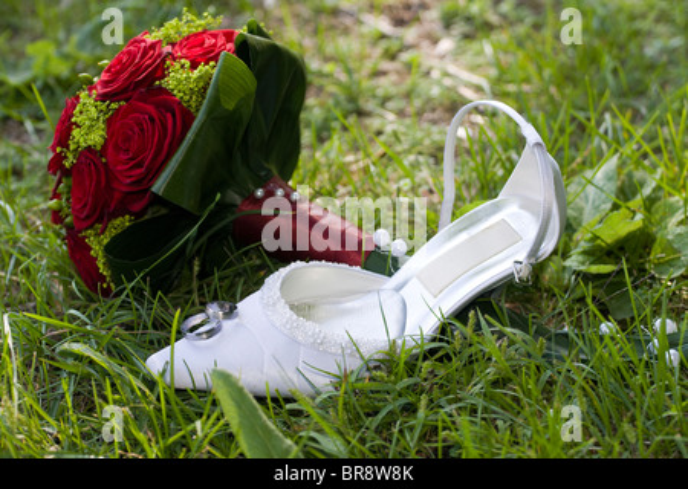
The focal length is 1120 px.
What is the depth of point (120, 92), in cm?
64.1
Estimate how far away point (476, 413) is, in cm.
57.8
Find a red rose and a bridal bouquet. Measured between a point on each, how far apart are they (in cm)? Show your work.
Red rose: pixel (142, 142), depth ≈ 62.3 cm
Bridal bouquet: pixel (176, 152), depth ≈ 61.9 cm
Difference across the image ≈ 2.0 cm
Depth difference = 62.3 - 61.9 = 0.4 cm
Distance = √(difference across the image² + depth difference²) = √(2.0² + 0.4²) = 2.0 cm
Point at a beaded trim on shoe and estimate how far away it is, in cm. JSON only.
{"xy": [311, 327], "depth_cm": 59.8}
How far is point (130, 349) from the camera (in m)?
0.621
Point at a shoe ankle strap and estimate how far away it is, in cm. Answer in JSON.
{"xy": [541, 170], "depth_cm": 59.2}
